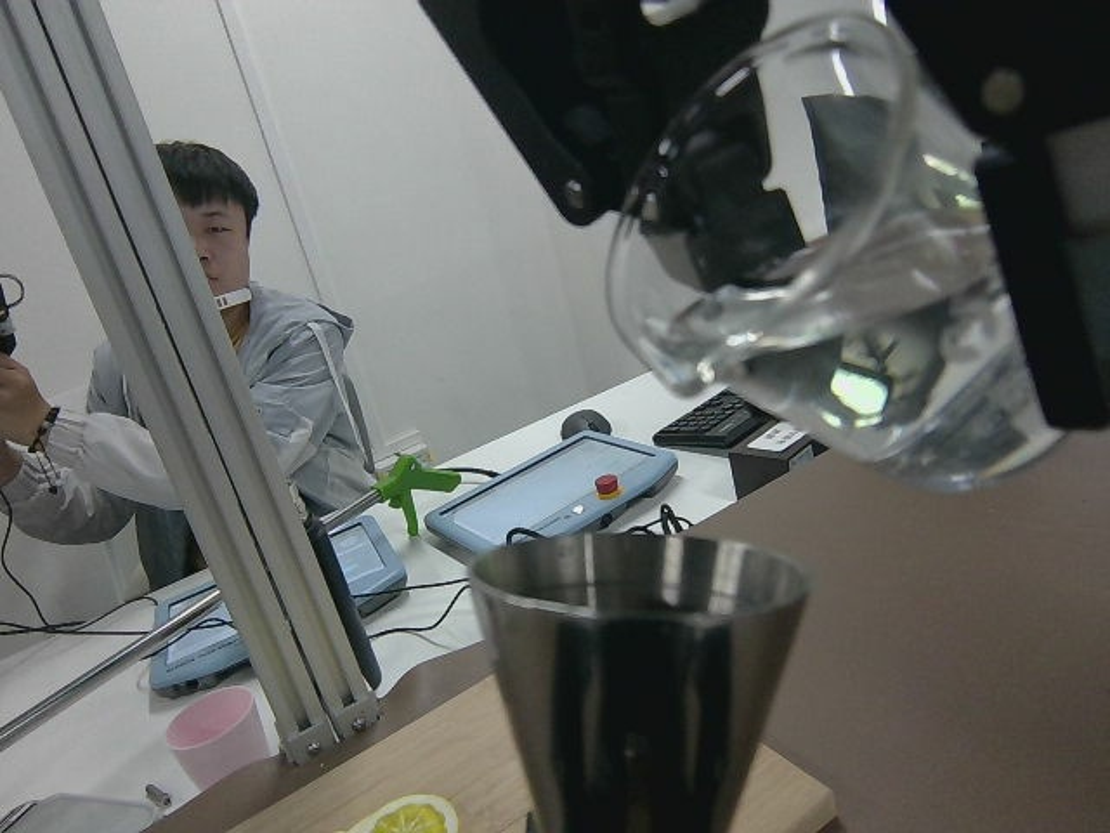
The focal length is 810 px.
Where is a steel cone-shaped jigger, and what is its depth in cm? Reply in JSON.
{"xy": [642, 646], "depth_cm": 13.4}
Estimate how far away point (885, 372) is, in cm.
11.9
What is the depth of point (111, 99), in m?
0.44
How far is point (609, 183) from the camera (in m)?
0.14
